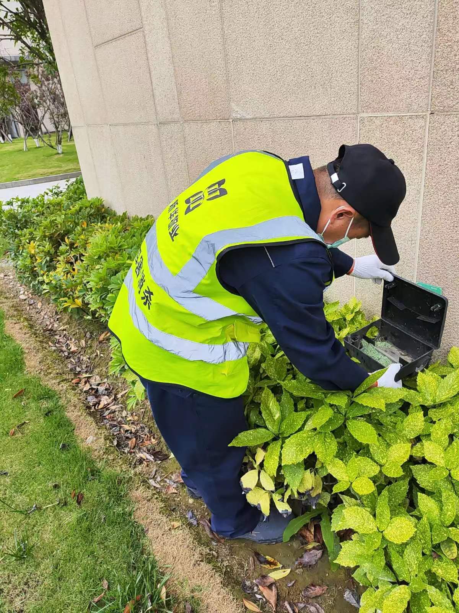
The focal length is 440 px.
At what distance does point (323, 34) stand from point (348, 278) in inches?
58.5

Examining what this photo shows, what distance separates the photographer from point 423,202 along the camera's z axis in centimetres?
236

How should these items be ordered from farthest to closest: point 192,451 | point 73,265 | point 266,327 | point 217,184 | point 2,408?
point 73,265 → point 2,408 → point 266,327 → point 192,451 → point 217,184

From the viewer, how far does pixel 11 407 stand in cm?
385

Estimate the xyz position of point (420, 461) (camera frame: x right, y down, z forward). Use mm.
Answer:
(944, 761, 2188)

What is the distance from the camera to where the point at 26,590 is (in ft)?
8.13

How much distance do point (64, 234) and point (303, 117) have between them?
3.92 m

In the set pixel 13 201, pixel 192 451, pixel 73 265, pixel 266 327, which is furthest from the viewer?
pixel 13 201

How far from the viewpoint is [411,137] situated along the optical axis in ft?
7.47

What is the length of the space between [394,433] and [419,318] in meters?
0.65

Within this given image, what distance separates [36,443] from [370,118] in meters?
3.26

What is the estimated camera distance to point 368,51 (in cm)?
232

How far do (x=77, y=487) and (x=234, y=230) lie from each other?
2.33 metres

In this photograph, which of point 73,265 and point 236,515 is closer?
point 236,515

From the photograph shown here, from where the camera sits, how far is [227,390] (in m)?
2.07

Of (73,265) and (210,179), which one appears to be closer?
(210,179)

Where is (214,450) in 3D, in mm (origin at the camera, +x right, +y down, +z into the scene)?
(-74, 719, 2221)

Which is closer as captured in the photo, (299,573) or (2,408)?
(299,573)

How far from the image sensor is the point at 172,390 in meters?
2.08

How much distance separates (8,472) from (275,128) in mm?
3136

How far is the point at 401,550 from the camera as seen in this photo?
5.79 feet

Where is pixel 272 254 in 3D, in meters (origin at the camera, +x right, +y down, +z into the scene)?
(0.15, -0.18, 1.55)

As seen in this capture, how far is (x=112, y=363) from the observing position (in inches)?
137
